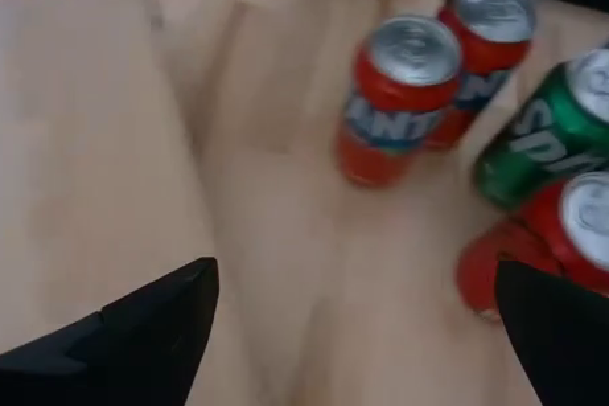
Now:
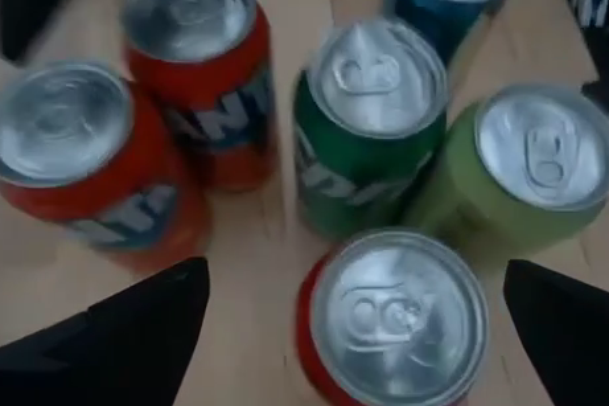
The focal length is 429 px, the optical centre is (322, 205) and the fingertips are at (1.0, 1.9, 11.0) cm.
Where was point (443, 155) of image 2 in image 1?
out of view
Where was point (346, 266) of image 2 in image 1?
[579, 187]
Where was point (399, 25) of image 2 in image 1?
out of view
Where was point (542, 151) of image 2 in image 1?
out of view
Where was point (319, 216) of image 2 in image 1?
[501, 176]
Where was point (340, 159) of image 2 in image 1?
[567, 131]
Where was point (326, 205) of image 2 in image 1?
[519, 168]
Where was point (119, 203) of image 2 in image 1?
[414, 113]
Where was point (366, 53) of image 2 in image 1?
out of view
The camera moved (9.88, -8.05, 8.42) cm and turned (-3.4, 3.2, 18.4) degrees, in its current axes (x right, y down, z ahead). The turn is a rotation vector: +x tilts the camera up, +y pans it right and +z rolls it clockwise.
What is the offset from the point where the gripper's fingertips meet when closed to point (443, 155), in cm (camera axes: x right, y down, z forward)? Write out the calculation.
Same point in image 1: out of view, so can't triangulate
Depth ≈ 17.1 cm
Right of the camera = (x − centre x) × depth ÷ focal length = (443 − 322) × 17.1 ÷ 429 = 4.8 cm
Down from the camera = (y − centre y) × depth ÷ focal length = (155 − 205) × 17.1 ÷ 429 = -2.0 cm
Offset = (right, down, depth) − fingertips = (4.8, -2.0, 17.1) − (1.0, 1.9, 11.0) = (3.8, -3.9, 6.1) cm
Would closing now pinch that exact spot? no
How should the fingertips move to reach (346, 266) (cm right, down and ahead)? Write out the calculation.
Same point in image 1: (579, 187)
Lens distortion: small
Corrected for the turn = (579, 187) rotated by (3.4, -3.2, -18.4) degrees = (528, 88)
Shift in x = 528 − 346 = 182 px
Pixels from centre = 528 − 322 = 206 px
Depth = (focal length × move right − pixels from centre × move ahead) ÷ shift = (429 × 9.88 − 206 × 8.42) ÷ 182 = (4238.52 − 1734.52) ÷ 182 = 2504 ÷ 182 = 13.8 cm
Right of the camera = (x − centre x) × depth ÷ focal length = (346 − 322) × 13.8 ÷ 429 = 0.8 cm
Down from the camera = (y − centre y) × depth ÷ focal length = (266 − 205) × 13.8 ÷ 429 = 2.0 cm
Offset = (right, down, depth) − fingertips = (0.8, 2.0, 13.8) − (1.0, 1.9, 11.0) = (-0.2, 0.1, 2.8) cm
Would closing now pinch that exact spot? no
